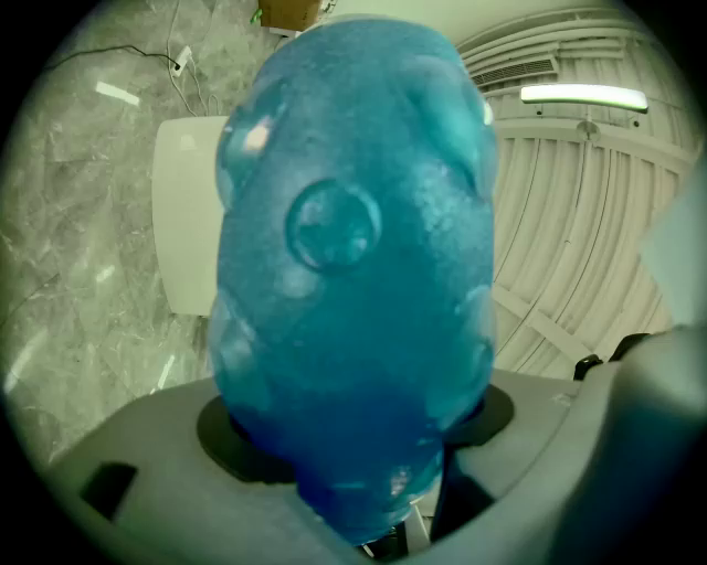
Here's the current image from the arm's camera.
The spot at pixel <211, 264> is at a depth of 909 millimetres.
